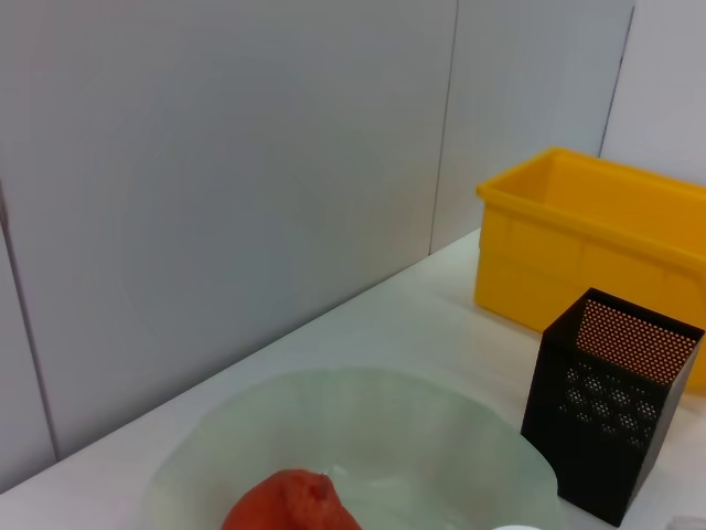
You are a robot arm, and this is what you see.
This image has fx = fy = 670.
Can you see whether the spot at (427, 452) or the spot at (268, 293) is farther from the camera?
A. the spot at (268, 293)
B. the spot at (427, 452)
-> A. the spot at (268, 293)
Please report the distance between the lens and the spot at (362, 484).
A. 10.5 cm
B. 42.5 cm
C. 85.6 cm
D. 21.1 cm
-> B. 42.5 cm
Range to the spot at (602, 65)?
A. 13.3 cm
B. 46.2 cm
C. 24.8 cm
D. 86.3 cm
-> D. 86.3 cm
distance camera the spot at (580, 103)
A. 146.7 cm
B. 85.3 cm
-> B. 85.3 cm
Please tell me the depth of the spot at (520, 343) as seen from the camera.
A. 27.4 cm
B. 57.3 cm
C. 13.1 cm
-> B. 57.3 cm
